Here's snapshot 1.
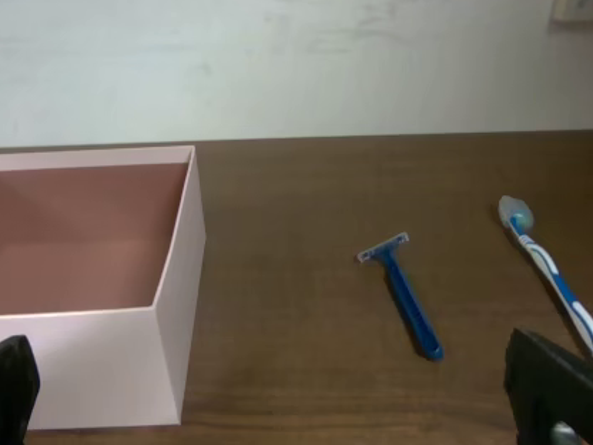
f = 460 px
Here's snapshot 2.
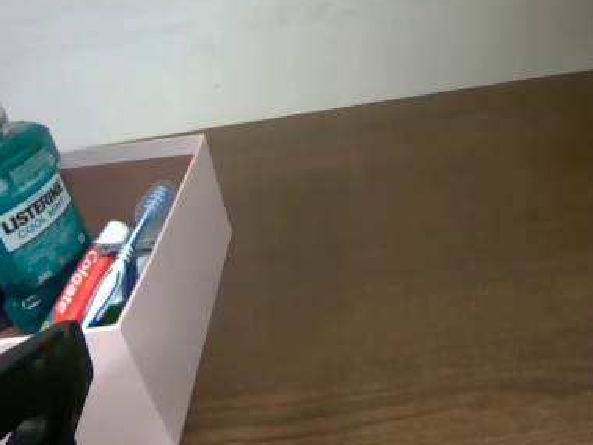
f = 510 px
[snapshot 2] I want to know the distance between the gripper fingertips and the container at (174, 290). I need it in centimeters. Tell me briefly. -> Around 21.9cm to the container at (174, 290).
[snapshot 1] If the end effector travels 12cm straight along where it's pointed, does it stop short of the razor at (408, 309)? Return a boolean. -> true
